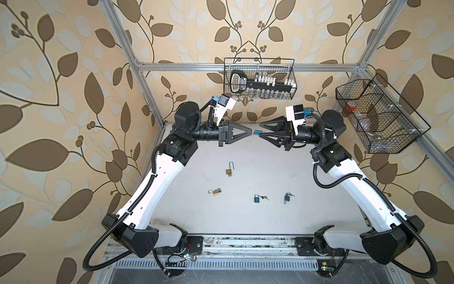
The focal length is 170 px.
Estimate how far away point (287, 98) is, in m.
0.913
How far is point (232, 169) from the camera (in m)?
0.999
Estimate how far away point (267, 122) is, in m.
0.551
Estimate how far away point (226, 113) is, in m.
1.200
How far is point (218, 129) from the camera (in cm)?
48.8
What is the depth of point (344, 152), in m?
0.504
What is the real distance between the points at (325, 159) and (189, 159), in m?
0.394
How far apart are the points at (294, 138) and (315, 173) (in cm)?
12.2
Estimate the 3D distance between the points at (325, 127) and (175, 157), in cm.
40.9
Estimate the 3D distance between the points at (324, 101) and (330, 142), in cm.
70.0
